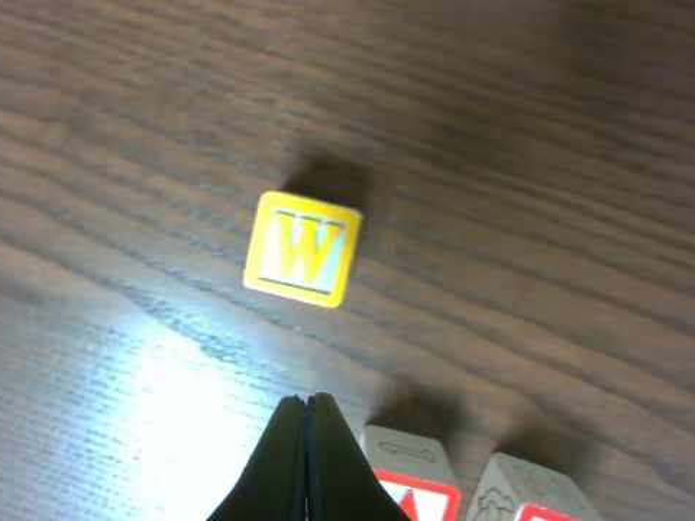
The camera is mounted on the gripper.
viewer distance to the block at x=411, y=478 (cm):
14.9
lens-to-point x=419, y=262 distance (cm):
17.1
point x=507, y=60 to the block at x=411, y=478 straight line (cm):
14.0
